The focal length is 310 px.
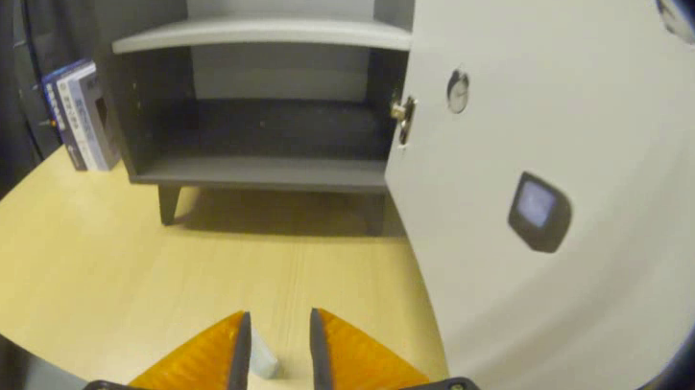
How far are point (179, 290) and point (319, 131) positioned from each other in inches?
13.67

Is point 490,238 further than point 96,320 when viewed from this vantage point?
No

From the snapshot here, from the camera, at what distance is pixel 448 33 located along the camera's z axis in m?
0.214

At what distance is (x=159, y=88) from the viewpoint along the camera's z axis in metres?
0.381

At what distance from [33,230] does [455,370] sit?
2.183 feet

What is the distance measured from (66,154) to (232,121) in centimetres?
49.2

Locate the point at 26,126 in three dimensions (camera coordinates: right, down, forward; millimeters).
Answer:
(-868, -232, 506)

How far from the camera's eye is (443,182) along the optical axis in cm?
24.1

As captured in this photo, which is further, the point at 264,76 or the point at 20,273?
the point at 264,76

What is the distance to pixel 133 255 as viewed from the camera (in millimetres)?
374

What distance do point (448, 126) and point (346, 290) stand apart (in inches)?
10.54

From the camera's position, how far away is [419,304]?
386 mm

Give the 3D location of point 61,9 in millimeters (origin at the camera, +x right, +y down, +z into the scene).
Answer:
(-626, -522, 367)

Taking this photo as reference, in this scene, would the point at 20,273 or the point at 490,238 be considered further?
the point at 20,273

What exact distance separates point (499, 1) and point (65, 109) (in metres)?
0.672

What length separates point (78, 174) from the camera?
493 millimetres

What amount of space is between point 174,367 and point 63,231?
51.1 cm

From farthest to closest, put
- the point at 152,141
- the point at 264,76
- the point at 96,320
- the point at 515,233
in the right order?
the point at 264,76 > the point at 152,141 > the point at 96,320 > the point at 515,233

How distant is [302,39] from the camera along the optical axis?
0.884ft

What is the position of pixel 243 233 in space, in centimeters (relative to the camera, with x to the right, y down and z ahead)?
(-15.4, 6.6, 44.7)

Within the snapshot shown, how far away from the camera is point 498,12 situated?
147 mm

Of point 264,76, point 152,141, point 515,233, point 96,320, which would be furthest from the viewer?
point 264,76

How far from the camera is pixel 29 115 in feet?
1.652
